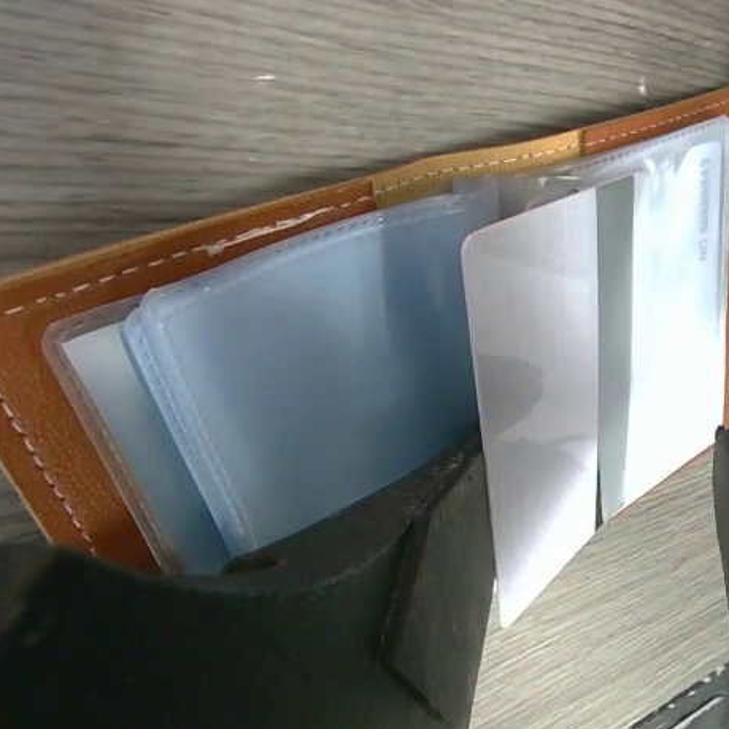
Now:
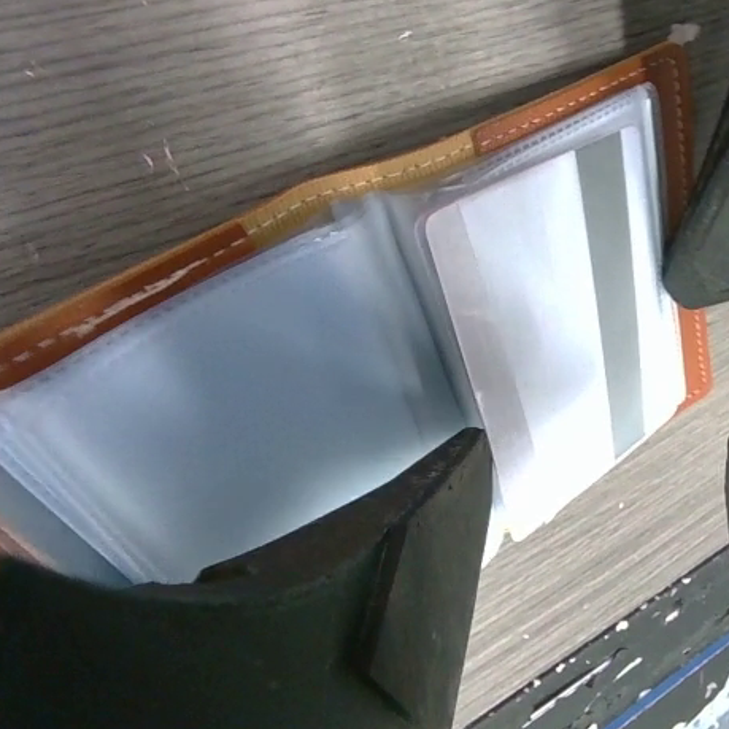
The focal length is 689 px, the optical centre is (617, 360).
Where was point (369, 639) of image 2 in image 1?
on the gripper
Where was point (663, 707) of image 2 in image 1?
out of view
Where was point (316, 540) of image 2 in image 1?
on the gripper
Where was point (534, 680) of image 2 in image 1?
out of view
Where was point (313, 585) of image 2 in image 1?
on the gripper
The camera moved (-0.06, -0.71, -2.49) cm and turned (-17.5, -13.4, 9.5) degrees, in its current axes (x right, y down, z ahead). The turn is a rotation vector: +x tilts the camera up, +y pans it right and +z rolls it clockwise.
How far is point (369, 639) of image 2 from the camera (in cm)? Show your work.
In image 1: it moves with the camera, so can't triangulate
Depth: about 7.5 cm
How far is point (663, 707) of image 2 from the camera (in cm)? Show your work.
In image 1: out of view, so can't triangulate
Depth: about 29.8 cm
